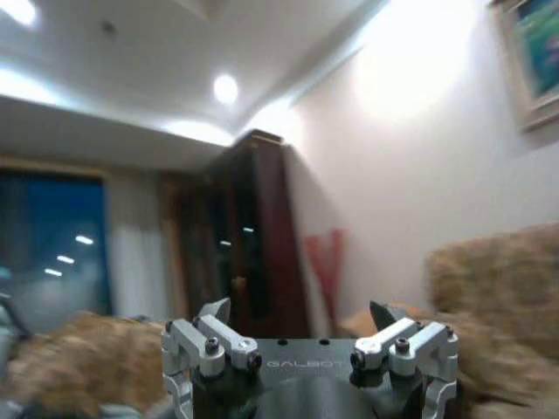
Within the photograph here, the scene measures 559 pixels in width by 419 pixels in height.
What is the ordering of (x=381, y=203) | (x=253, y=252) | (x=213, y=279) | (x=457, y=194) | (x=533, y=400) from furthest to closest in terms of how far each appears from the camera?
(x=213, y=279) > (x=253, y=252) > (x=381, y=203) > (x=457, y=194) > (x=533, y=400)

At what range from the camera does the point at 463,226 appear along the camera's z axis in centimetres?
188.3

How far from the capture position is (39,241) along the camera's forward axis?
2718 millimetres

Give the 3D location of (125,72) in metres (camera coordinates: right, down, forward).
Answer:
(-1.301, -0.887, 2.351)

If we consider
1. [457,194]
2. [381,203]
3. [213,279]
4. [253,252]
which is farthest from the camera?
[213,279]

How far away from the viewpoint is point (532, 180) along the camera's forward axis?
165.4 centimetres

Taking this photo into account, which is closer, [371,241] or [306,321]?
[371,241]

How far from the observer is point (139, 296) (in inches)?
128.17

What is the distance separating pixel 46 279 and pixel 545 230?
382.8 centimetres

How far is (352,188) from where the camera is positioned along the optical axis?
7.978 feet

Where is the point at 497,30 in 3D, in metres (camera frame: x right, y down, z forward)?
(1.331, -0.847, 1.739)

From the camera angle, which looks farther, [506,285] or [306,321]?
[306,321]

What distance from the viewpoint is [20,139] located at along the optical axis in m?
2.369

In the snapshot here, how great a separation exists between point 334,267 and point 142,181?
8.288 feet

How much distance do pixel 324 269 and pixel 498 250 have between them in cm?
121.7

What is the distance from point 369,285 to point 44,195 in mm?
3169

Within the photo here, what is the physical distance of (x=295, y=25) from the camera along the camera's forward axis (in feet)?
7.725

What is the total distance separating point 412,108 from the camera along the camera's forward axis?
2102mm

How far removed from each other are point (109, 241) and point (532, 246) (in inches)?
142.44

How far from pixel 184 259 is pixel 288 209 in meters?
1.467

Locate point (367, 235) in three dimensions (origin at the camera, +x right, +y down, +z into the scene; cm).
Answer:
(70.3, 13.0, 233.5)

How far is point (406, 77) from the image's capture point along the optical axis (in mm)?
2132

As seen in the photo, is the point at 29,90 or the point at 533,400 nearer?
the point at 533,400
